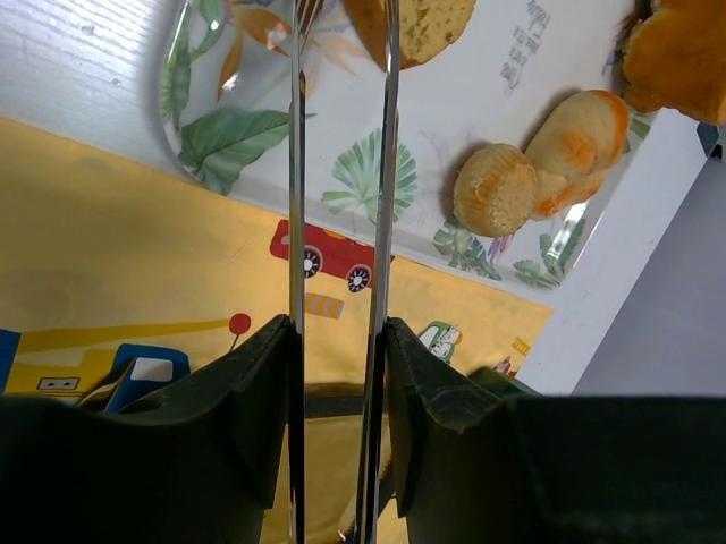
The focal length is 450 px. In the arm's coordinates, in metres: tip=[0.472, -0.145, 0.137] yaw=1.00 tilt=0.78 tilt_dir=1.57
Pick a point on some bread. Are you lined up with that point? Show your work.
Bread: pixel (432, 23)
Going straight down, the gripper lands at: (204, 228)
Gap right in the picture ≈ 0.119 m
Gap up in the picture ≈ 0.093 m
Picture right, in the arm's axes = (cos(yaw), sin(yaw)) = (cos(1.00), sin(1.00)) = (0.540, 0.841)
Picture up, in the arm's axes = (-sin(yaw), cos(yaw)) = (-0.841, 0.540)
Move = gap right · picture right + gap up · picture up = 0.119 · (0.540, 0.841) + 0.093 · (-0.841, 0.540) = (-0.014, 0.150) m
New position = tip + move = (0.472, -0.145) + (-0.014, 0.150) = (0.458, 0.005) m
Length of the move = √((-0.014)² + 0.150²) = 0.151 m
Lined up (within 0.02 m)? 0.151 ≥ 0.02, so no
